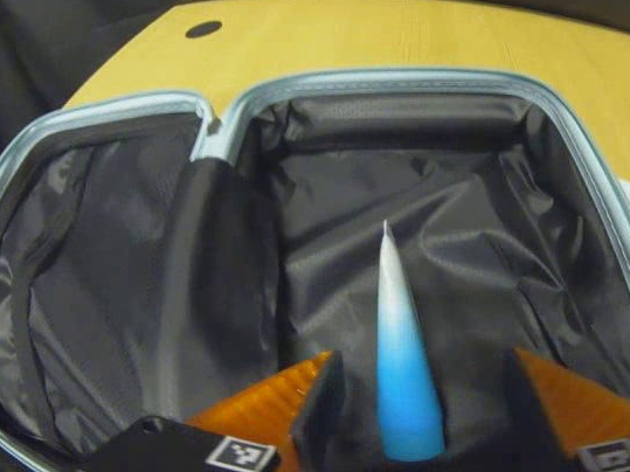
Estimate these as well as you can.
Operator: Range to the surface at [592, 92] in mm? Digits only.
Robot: 298
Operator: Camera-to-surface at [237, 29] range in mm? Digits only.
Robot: 434
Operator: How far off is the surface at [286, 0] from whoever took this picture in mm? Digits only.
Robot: 469
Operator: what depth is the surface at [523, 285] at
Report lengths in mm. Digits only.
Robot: 199
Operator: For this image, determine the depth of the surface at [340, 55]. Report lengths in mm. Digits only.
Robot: 370
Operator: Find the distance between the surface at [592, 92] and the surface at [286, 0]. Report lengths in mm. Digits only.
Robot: 459
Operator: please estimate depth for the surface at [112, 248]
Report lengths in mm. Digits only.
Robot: 243
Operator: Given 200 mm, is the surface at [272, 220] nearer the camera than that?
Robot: No
